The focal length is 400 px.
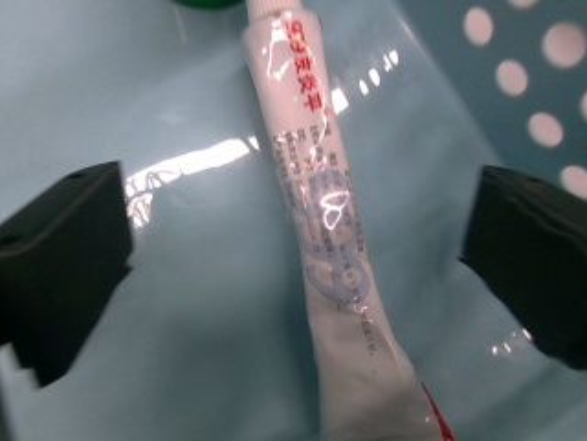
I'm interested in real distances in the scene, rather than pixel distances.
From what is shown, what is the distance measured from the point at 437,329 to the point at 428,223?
0.100ft

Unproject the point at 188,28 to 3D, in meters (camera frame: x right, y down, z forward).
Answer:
(-0.031, -0.056, 0.114)

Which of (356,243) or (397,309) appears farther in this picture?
(397,309)

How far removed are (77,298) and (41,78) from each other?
0.076 meters

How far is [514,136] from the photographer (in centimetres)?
10.8

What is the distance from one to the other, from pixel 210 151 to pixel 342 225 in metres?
0.045

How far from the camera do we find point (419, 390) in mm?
96

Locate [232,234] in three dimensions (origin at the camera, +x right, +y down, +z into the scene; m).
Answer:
(-0.017, 0.004, 0.112)

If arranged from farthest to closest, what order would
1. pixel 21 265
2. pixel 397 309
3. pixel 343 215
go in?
pixel 397 309
pixel 343 215
pixel 21 265

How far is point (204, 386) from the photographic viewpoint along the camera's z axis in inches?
4.32

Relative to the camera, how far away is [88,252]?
0.239 ft

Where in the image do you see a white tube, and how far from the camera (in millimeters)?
(323, 212), 92 millimeters

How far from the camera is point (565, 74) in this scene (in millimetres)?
86

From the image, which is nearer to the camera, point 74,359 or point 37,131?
point 74,359

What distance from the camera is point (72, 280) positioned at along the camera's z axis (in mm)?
68

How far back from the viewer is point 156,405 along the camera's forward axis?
0.109 metres

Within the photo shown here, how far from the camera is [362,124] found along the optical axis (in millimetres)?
116
